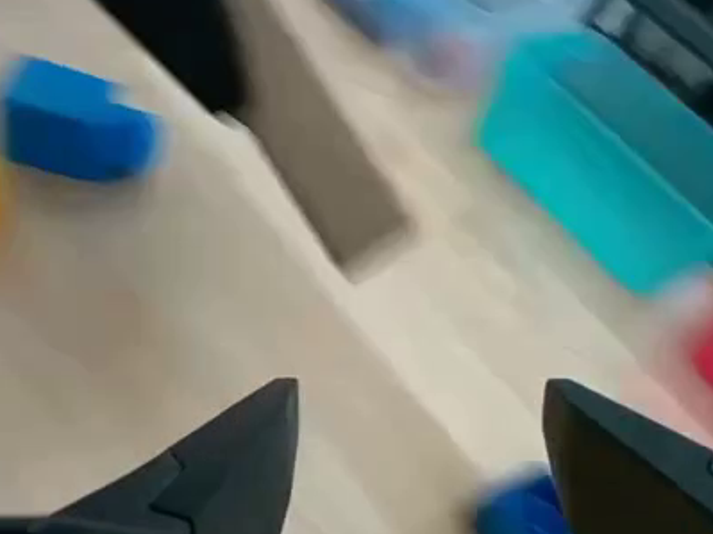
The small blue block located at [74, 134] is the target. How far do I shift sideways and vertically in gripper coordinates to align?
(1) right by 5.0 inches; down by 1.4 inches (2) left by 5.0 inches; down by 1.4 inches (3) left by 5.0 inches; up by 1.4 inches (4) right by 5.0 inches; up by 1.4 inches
3

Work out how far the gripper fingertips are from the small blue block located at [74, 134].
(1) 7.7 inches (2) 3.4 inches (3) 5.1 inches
1

